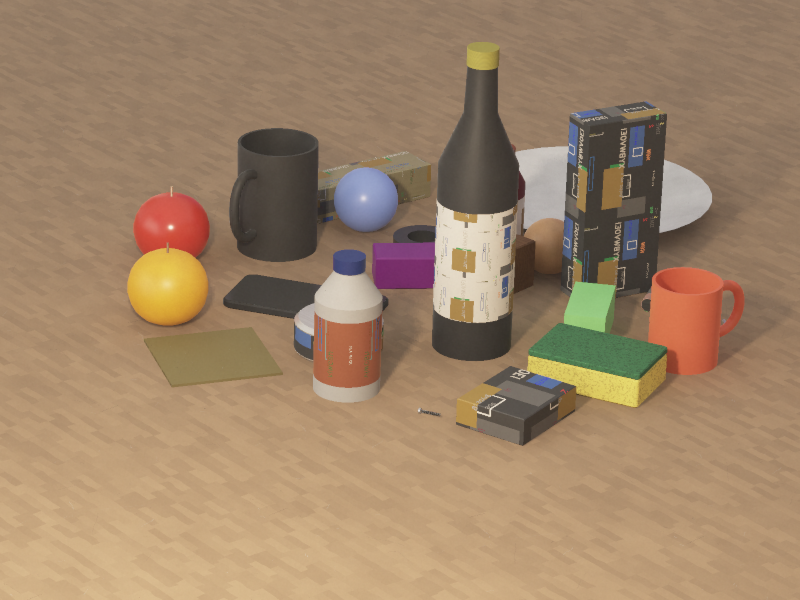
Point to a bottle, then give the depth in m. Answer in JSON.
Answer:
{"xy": [347, 332], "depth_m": 2.873}

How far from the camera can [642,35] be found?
3.880m

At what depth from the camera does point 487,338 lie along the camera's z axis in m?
2.986

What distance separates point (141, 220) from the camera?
3155mm

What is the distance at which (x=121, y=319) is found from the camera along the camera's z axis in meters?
3.058

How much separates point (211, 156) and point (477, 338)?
0.589 meters

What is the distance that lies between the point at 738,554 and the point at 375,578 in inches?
12.21

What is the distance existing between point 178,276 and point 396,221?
1.208 ft

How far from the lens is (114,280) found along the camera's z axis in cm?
314.4

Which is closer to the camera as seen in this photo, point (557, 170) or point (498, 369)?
point (498, 369)

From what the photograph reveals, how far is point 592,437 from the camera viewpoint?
284.9 cm

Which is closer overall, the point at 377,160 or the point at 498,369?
the point at 498,369

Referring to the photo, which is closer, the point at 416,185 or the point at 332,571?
the point at 332,571

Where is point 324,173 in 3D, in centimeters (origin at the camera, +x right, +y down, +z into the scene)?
(-7.9, -13.3, 332.2)

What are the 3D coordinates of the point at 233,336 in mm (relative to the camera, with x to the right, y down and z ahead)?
(-159, 35, 3022)

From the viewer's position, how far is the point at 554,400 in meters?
2.857

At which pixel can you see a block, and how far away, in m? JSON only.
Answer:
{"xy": [403, 265], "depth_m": 3.133}

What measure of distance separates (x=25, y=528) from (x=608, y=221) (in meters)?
0.731

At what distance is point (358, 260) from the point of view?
2.867 meters
